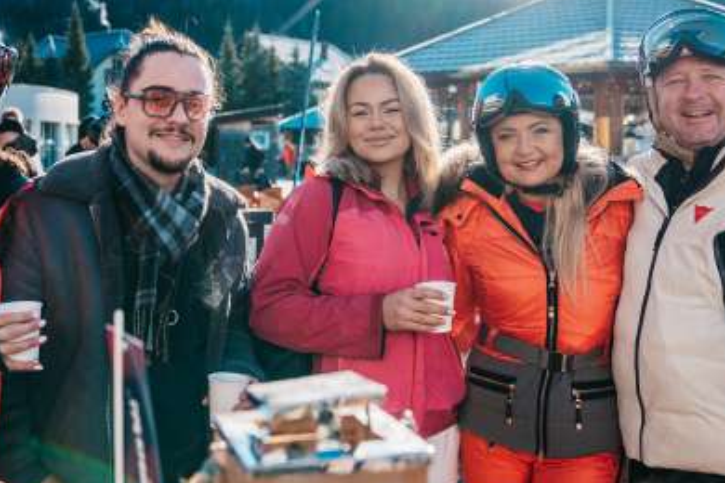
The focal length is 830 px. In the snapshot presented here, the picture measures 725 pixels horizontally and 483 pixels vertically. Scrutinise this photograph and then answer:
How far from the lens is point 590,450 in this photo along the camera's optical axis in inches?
106

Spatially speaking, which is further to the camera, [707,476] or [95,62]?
[95,62]

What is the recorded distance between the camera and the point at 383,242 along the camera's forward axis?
2.75 meters

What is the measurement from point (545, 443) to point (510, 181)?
2.74ft

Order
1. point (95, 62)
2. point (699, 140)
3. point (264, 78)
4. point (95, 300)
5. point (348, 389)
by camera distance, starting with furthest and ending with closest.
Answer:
1. point (95, 62)
2. point (264, 78)
3. point (699, 140)
4. point (95, 300)
5. point (348, 389)

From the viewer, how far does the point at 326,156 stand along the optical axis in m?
2.86

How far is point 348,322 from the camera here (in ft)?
8.50

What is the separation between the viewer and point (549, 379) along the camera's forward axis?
268 cm

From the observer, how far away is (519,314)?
272 centimetres

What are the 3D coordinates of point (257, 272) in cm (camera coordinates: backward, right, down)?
(-276, -35, 10)

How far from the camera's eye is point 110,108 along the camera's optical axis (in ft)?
8.04

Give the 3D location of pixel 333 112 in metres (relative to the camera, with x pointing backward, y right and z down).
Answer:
(-2.87, -0.10, -0.45)

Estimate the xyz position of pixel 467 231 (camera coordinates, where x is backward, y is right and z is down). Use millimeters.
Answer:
(-2846, 354, -39)

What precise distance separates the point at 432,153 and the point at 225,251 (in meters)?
0.86

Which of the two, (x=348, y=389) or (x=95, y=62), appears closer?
(x=348, y=389)

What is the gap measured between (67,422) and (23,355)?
0.50 metres

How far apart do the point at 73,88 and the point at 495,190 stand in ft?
217

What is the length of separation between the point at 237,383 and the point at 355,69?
143 cm

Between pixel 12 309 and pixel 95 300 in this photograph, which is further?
pixel 95 300

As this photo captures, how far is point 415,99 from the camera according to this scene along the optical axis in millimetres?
2833

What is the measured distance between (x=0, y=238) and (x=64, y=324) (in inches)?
10.8

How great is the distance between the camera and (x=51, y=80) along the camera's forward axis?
2495 inches

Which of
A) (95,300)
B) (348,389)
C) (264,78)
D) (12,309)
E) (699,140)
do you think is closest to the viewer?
(348,389)
